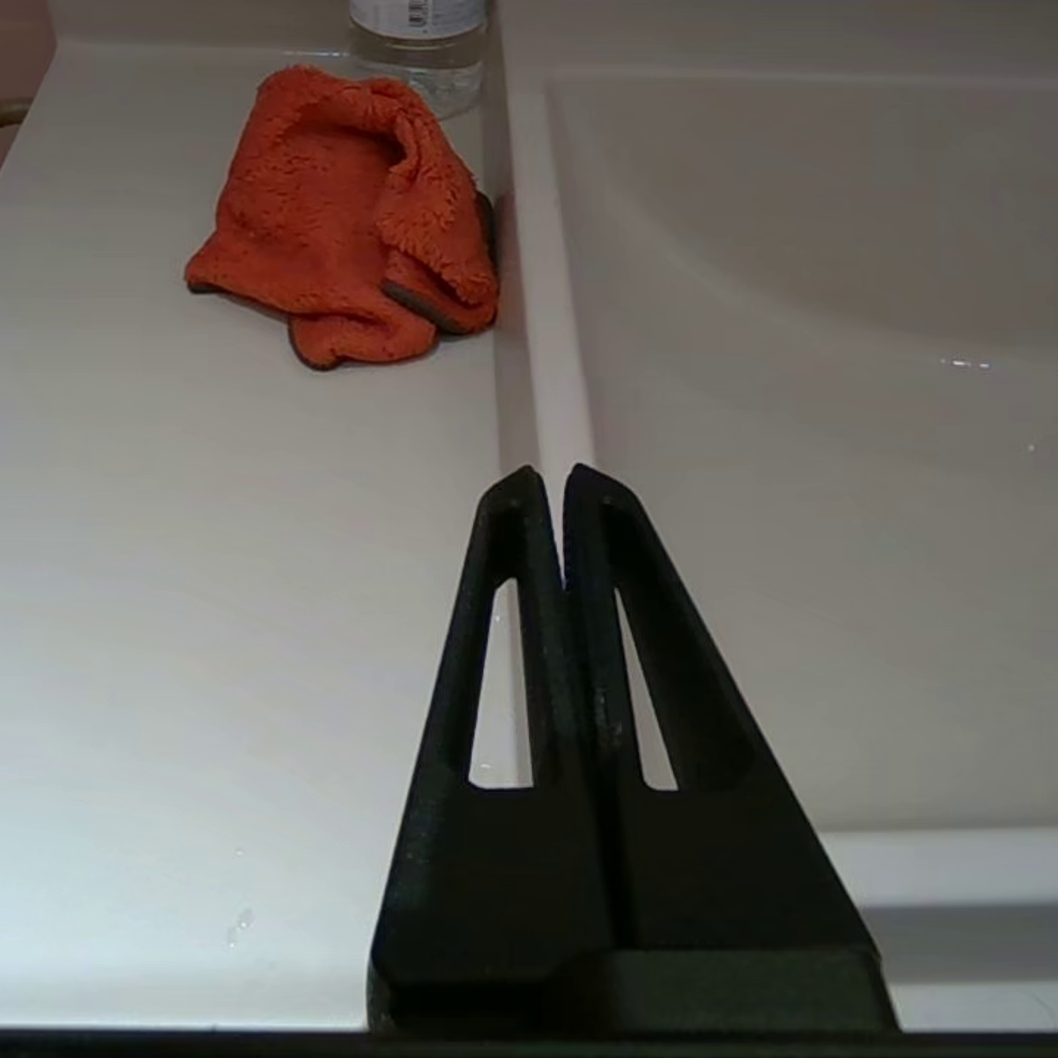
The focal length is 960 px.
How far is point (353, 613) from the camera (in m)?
0.30
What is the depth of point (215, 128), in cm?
46.3
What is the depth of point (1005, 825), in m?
0.31
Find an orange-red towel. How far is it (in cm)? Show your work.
Location: (347, 240)
Endpoints: (310, 366), (419, 98)
Size in the image = √((419 - 310)² + (366 - 98)²) = 289 px
Real size ≈ 10.7 cm
Distance = focal length × real size / size in the image = 960 × 10.7 / 289 = 35.5 cm
